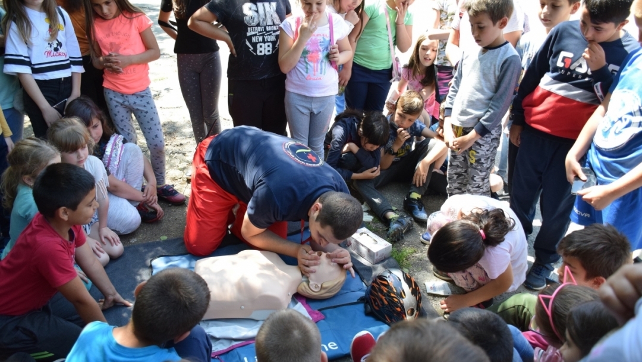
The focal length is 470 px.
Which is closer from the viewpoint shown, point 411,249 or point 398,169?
point 411,249

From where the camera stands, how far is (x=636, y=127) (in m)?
2.53

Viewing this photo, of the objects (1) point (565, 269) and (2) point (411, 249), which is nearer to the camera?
(1) point (565, 269)

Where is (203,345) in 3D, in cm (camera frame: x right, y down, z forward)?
(-56, 78, 224)

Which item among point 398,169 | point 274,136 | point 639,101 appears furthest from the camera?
point 398,169

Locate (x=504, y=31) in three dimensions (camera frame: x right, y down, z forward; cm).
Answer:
(151, -123, 385)

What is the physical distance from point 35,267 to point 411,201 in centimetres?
285

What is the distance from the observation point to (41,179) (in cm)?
237

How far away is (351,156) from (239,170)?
1279mm

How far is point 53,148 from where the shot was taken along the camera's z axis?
111 inches

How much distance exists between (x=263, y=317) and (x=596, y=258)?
184cm

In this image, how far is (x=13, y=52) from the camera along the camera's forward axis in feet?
10.6

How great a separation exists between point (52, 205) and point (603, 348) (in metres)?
2.33

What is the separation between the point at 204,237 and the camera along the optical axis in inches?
129

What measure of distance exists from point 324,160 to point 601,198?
228 cm

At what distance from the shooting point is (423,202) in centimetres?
430

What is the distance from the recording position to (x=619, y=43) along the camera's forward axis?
9.11 feet

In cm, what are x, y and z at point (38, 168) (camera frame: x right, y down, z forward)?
(-163, -7, 270)

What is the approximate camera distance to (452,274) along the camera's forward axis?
3.06 meters

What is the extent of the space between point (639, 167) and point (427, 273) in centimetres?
153

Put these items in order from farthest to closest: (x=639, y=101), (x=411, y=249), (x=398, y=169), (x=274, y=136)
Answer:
(x=398, y=169) > (x=411, y=249) > (x=274, y=136) > (x=639, y=101)

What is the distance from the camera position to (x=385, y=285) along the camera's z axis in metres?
2.85
